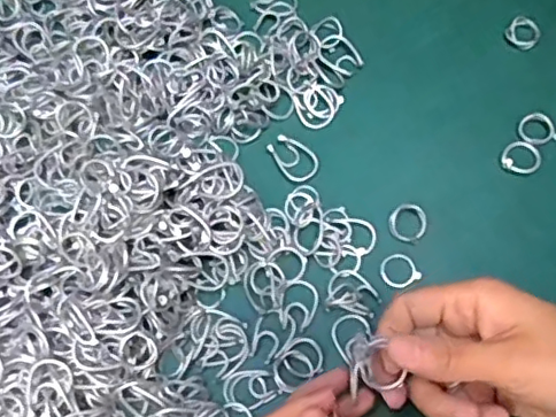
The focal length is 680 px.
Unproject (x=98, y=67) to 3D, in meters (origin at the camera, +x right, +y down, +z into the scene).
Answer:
(-0.115, -0.090, 0.438)

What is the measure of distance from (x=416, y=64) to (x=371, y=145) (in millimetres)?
68

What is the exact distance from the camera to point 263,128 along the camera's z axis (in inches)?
17.27

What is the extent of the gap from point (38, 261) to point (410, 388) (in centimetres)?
22.6

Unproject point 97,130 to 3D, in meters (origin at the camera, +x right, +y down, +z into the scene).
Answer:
(-0.112, -0.048, 0.425)

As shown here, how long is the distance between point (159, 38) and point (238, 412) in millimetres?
246

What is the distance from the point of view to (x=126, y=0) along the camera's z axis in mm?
465

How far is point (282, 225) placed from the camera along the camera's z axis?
16.14 inches

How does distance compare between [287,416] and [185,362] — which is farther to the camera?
[185,362]

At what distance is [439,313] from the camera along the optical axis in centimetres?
31.8

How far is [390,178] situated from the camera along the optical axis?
16.66 inches

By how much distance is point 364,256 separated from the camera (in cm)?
40.3

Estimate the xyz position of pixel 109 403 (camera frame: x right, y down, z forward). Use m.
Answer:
(-0.091, 0.106, 0.369)

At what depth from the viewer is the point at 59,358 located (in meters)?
0.366

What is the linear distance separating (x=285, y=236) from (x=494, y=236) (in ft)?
0.413

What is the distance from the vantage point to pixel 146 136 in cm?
42.4

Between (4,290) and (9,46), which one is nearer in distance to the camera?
(4,290)

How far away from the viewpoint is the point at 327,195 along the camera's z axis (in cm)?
42.1

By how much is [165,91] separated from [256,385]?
0.632 ft

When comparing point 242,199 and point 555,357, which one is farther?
point 242,199

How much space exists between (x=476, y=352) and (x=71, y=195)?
0.828 ft

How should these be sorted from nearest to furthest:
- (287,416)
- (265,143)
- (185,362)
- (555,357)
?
1. (555,357)
2. (287,416)
3. (185,362)
4. (265,143)

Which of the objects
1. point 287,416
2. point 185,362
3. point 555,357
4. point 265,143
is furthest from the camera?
point 265,143
